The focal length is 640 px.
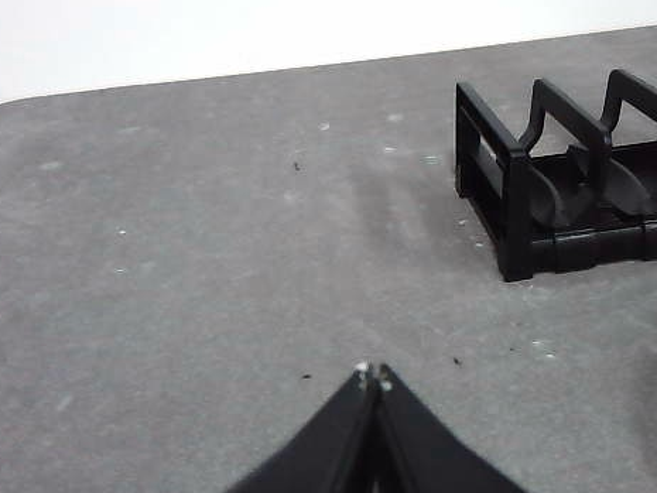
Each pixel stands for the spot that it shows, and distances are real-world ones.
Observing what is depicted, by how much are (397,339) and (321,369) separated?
4.2 centimetres

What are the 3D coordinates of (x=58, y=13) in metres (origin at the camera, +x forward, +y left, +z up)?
(0.720, 0.289, 0.251)

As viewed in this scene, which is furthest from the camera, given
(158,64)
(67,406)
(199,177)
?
(158,64)

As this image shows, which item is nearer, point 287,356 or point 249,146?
point 287,356

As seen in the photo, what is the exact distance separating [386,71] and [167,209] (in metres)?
0.337

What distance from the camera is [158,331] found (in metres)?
0.350

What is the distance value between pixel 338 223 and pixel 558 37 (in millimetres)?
474

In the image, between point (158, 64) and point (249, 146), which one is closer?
point (249, 146)

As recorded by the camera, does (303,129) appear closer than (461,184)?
No

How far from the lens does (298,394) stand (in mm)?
298

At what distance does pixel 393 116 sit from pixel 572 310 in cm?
31.1

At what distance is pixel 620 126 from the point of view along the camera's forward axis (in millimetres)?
515

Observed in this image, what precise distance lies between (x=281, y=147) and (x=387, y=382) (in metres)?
0.450

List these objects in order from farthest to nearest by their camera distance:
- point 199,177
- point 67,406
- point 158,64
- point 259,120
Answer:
point 158,64
point 259,120
point 199,177
point 67,406

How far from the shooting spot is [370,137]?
1.808 ft

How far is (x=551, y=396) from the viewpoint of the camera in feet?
0.915

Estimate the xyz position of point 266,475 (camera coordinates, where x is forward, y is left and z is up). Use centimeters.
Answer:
(8.7, 0.8, -3.1)

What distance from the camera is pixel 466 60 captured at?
712 millimetres

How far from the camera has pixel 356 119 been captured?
1.939ft

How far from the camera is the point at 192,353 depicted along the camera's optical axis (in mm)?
331

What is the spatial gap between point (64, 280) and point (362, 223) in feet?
0.615

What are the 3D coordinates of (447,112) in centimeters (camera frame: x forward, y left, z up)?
(58.2, -10.8, 12.3)

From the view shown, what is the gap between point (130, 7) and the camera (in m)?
0.721
